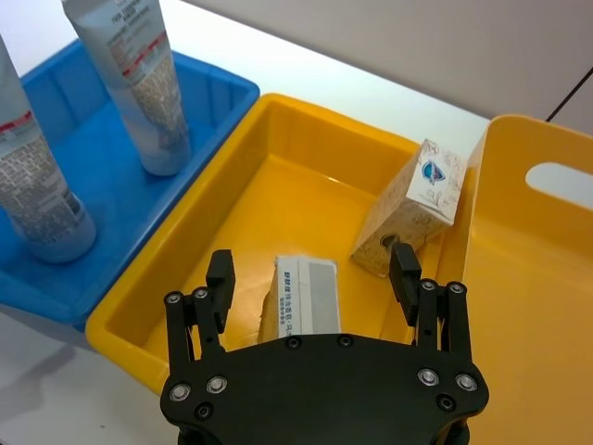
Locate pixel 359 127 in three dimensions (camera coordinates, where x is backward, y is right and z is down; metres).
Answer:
(-0.303, 0.051, -0.078)

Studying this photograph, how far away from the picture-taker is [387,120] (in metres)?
0.444

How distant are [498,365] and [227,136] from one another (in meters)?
0.274

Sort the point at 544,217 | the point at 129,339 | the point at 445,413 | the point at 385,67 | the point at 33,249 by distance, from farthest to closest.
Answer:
the point at 385,67
the point at 544,217
the point at 33,249
the point at 129,339
the point at 445,413

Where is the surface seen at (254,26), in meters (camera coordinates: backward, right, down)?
(-0.530, -0.064, -0.286)

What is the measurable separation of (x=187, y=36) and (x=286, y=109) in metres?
0.256

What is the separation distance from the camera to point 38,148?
0.693 ft

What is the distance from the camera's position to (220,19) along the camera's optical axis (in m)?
0.490

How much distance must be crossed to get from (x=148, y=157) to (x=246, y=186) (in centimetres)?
8.7

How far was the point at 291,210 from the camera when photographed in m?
0.329

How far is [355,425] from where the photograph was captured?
0.092m

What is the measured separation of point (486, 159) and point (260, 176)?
0.196 meters

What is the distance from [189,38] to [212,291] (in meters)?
0.431

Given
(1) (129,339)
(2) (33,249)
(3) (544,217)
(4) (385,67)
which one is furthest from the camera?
(4) (385,67)

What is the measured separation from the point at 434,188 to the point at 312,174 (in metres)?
0.143

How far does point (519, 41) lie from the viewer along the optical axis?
1.296 ft

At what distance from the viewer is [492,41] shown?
408 mm

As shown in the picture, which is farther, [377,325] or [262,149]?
[262,149]

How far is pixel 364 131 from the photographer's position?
0.990 feet

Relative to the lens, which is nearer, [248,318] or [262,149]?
[248,318]

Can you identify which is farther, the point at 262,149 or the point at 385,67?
the point at 385,67

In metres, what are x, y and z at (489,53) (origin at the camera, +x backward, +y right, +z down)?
(-0.417, 0.222, -0.195)

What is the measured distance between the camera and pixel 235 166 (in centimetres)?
29.3
